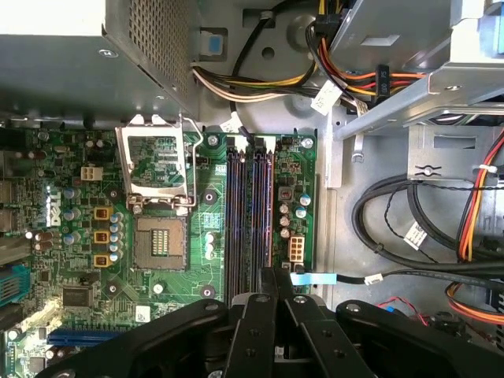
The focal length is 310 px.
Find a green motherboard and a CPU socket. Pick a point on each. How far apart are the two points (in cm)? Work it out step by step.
Green motherboard: pixel (79, 235), depth ≈ 24.0 cm
CPU socket: pixel (161, 235), depth ≈ 24.0 cm
Gap in the image plane ≈ 6.4 cm
Depth gap = 24.0 − 24.0 = 0.0 cm
Straight-line distance = √(gap in the image plane² + depth gap²) = √(6.4² + 0.0²) = 6.4 cm
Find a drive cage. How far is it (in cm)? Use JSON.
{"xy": [417, 68], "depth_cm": 21.4}
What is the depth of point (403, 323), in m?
0.10
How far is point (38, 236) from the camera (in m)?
0.23
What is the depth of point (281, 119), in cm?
24.5
